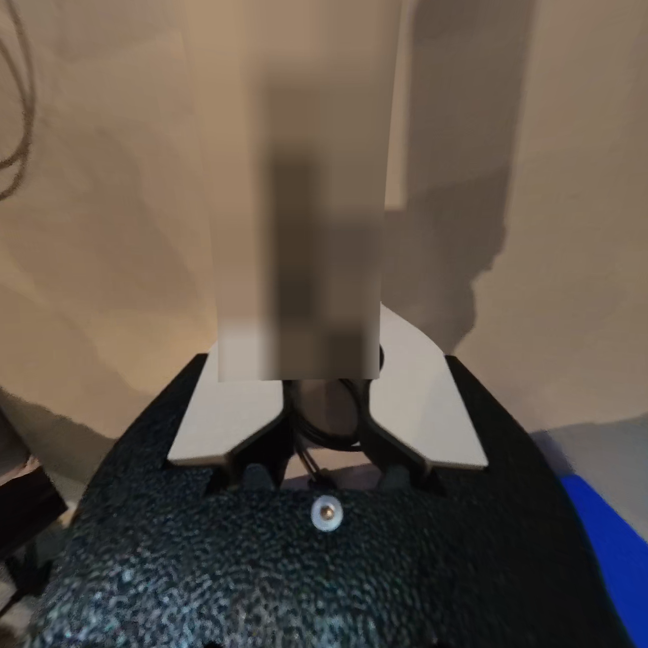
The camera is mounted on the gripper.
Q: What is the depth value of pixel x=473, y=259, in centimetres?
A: 14.9 centimetres
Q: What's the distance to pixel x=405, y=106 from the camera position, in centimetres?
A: 13.2 centimetres
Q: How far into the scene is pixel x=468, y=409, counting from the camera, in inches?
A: 2.9 inches
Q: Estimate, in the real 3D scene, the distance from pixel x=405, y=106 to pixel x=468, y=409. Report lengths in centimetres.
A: 14.2 centimetres
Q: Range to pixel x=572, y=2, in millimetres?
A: 112 millimetres
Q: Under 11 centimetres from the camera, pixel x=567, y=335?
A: no
